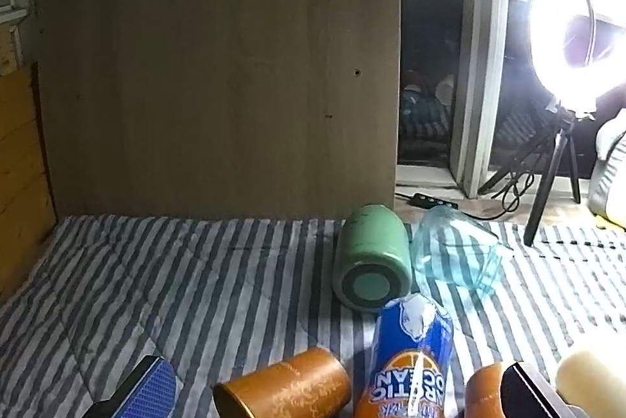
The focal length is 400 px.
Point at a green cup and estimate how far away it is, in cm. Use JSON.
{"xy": [372, 264], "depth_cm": 36.9}
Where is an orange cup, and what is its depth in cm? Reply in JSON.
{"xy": [282, 403], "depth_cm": 24.5}
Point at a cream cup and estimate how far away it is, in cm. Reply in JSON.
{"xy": [610, 387], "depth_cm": 24.0}
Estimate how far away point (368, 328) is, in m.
0.377
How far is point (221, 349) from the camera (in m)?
0.356
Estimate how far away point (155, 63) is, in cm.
45.6
